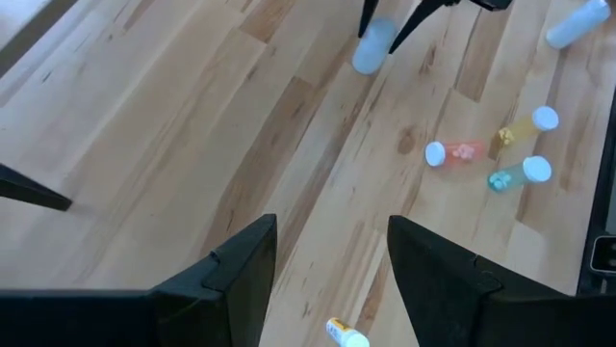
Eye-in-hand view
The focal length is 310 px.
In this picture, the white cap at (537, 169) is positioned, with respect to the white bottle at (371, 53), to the right.
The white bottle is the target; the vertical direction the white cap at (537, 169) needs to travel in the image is up.
